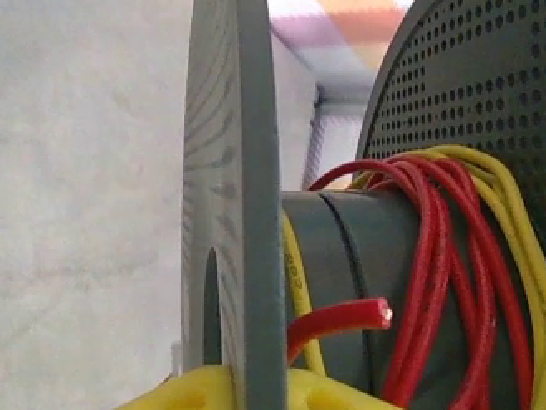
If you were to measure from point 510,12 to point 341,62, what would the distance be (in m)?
0.783

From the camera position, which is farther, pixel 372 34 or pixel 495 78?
pixel 372 34

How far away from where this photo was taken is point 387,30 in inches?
31.40

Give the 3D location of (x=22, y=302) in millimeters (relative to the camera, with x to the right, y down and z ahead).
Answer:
(-189, 74, 491)

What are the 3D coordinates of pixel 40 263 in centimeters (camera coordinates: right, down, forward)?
(-18.0, 4.5, 50.3)

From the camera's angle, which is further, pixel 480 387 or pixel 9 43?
pixel 9 43

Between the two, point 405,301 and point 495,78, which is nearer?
point 405,301

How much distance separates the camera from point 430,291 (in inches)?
4.92

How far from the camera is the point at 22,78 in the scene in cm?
46.9

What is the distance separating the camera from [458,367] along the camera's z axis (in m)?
0.126

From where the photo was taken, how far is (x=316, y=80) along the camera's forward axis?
971 mm

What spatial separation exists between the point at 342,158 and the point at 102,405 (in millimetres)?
570

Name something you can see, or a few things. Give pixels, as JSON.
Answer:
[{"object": "inner flange", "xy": [238, 171]}]

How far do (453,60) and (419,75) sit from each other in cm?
2.1

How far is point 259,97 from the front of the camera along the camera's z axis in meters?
0.065

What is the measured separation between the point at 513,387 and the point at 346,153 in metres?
0.910

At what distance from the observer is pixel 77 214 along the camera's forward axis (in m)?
0.535

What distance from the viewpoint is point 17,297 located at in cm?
48.6
